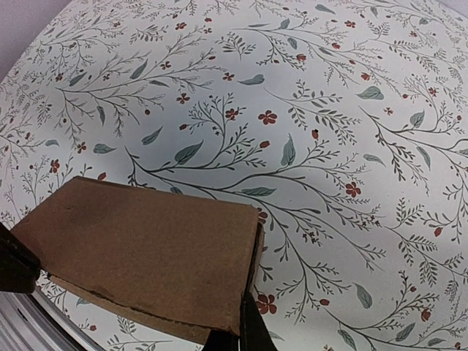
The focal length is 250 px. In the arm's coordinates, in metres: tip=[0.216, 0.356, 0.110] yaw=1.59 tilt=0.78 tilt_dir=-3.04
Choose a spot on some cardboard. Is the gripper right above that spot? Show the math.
Cardboard: pixel (161, 259)
Where the gripper would land: (247, 281)
Offset right in the picture ≈ -0.025 m
Offset up in the picture ≈ 0.018 m
Picture right, in the arm's axes = (cos(yaw), sin(yaw)) = (cos(1.59), sin(1.59)) = (-0.019, 1.000)
Picture up, in the arm's axes = (-sin(yaw), cos(yaw)) = (-1.000, -0.019)
Move = offset right × picture right + offset up × picture up = -0.025 × (-0.019, 1.000) + 0.018 × (-1.000, -0.019) = (-0.018, -0.025) m
Goal = tip + move = (0.216, 0.356) + (-0.018, -0.025) = (0.198, 0.331) m
Distance to move = √((-0.018)² + (-0.025)²) = 0.031 m
Lined up (within 0.02 m)? 0.031 ≥ 0.02, so no
